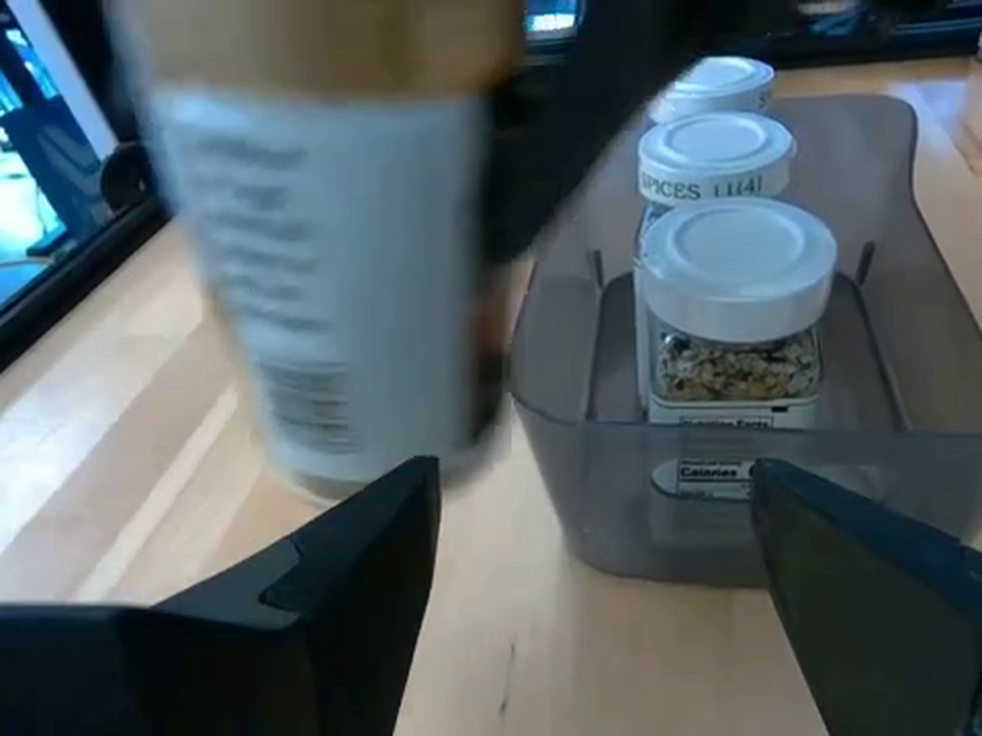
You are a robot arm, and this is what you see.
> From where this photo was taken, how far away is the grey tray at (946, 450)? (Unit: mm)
I'd estimate 145 mm.
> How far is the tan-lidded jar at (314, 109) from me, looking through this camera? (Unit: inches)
Estimated at 3.2 in.
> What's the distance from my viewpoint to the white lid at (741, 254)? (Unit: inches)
Approximately 6.0 in.
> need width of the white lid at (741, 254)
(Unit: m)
Roughly 0.043 m.
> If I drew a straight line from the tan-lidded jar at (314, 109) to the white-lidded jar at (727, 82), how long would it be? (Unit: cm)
About 19.1 cm.
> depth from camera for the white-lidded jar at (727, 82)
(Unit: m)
The camera is 0.230 m from the white-lidded jar at (727, 82).
